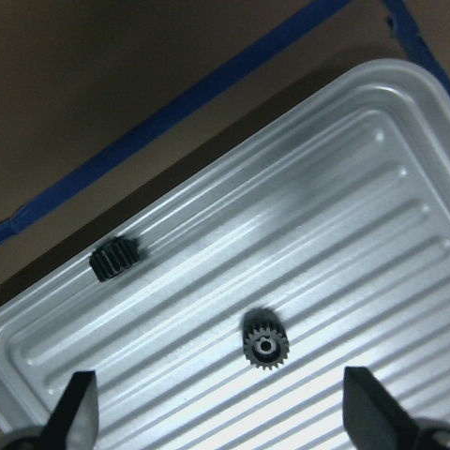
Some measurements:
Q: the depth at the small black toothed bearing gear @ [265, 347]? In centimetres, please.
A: 21.1 centimetres from the camera.
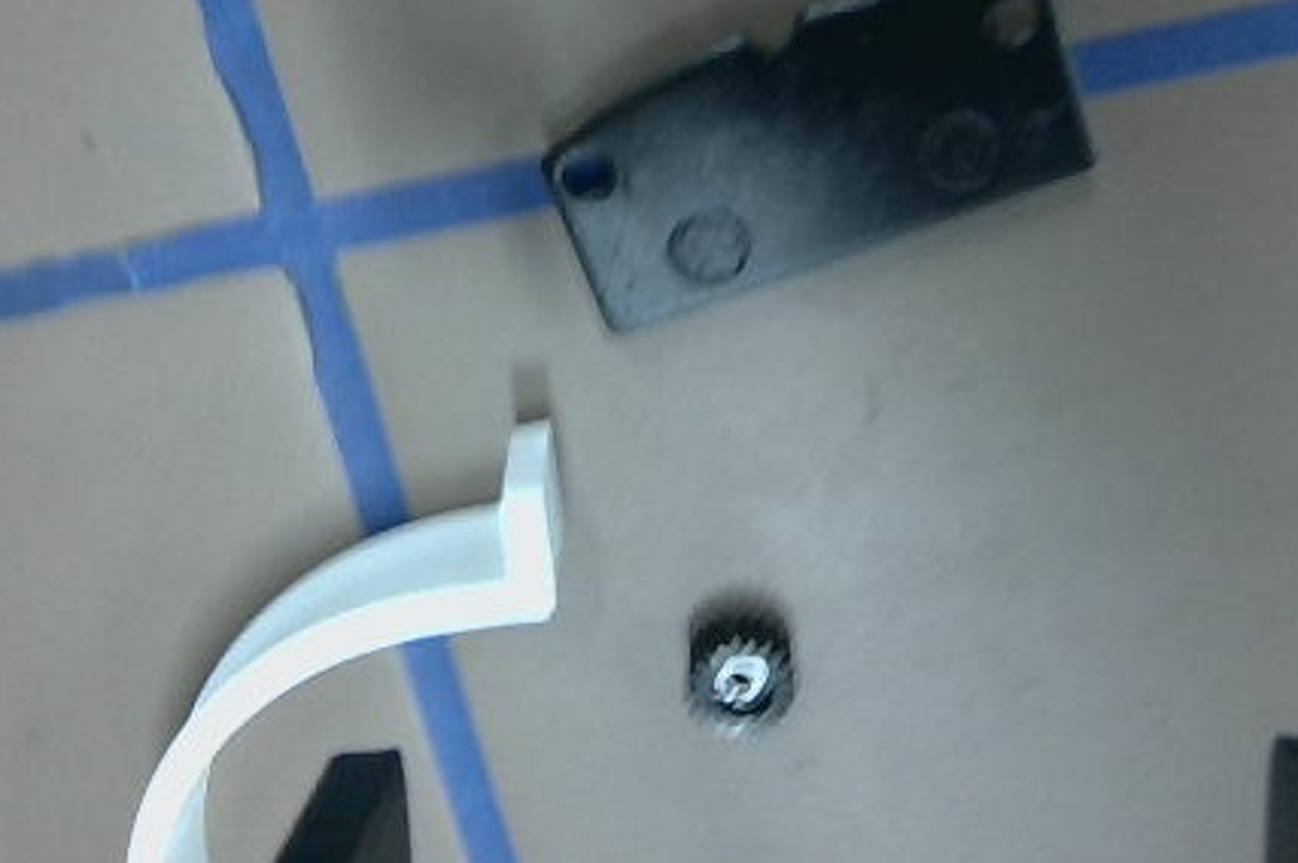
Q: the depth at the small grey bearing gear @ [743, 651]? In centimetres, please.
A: 27.3 centimetres from the camera.
